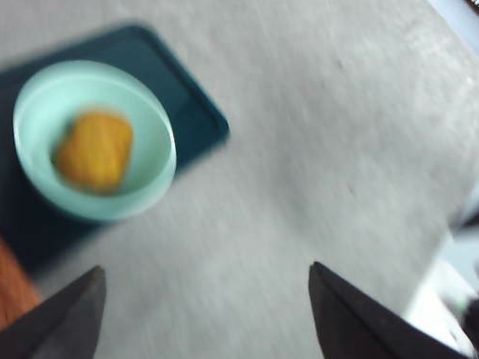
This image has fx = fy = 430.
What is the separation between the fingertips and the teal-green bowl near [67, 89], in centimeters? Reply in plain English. Straight-line range from the fingertips to the teal-green bowl near [67, 89]: 28.1cm.
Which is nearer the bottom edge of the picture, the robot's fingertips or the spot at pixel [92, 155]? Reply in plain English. The robot's fingertips are closer to the bottom edge than the spot at pixel [92, 155].
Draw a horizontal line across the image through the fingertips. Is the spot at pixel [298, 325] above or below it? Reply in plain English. In the image, the spot at pixel [298, 325] is below the fingertips.
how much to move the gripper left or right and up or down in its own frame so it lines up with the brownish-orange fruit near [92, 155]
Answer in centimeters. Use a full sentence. The in-plane displacement from the gripper axis to the brownish-orange fruit near [92, 155] amounts to 9.4cm left and 3.7cm down.
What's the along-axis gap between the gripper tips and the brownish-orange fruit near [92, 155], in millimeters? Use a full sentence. In the pointing direction, the distance still to close between the jaws and the brownish-orange fruit near [92, 155] is 223mm.
